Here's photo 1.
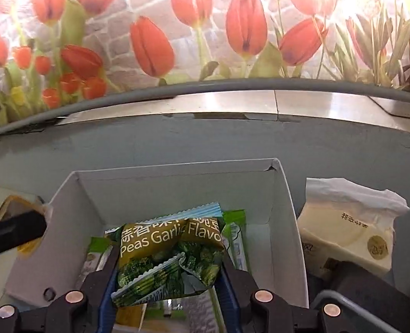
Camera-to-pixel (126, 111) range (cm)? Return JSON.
{"result_cm": 44.7}
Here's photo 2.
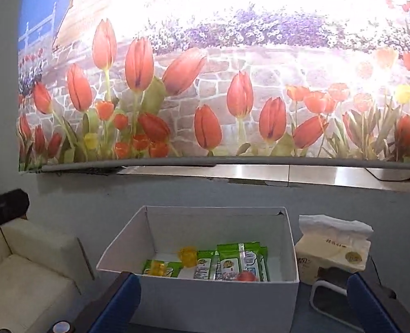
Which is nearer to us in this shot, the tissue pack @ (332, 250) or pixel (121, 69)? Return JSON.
{"result": "tissue pack @ (332, 250)"}
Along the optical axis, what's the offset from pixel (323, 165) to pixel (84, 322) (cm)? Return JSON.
{"result_cm": -45.2}
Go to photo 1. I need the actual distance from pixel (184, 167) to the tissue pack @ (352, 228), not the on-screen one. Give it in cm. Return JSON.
{"result_cm": 21.6}
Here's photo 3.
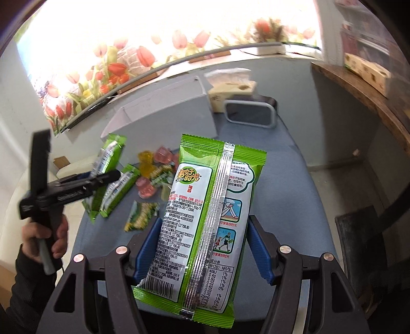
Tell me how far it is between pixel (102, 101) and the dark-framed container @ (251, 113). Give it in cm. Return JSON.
{"result_cm": 68.3}
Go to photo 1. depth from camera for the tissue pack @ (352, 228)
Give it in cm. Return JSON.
{"result_cm": 22.5}
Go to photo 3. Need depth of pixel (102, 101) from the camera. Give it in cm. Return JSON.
{"result_cm": 59.1}
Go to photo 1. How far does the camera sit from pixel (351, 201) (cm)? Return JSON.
{"result_cm": 20.5}
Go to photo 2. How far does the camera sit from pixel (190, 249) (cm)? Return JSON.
{"result_cm": 49.0}
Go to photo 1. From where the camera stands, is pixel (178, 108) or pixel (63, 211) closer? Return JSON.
{"result": "pixel (63, 211)"}
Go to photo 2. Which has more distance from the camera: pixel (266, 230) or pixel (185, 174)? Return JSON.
{"result": "pixel (185, 174)"}
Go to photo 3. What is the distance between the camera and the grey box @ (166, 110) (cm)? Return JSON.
{"result_cm": 31.8}
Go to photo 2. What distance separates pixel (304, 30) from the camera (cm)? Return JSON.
{"result_cm": 43.3}
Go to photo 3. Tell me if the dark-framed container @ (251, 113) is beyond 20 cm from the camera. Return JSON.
{"result": true}
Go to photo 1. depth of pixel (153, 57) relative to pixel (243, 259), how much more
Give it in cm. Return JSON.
{"result_cm": 6.5}
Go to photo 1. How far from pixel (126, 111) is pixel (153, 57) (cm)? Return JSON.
{"result_cm": 15.1}
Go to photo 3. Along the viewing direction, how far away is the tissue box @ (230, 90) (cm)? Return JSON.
{"result_cm": 38.7}
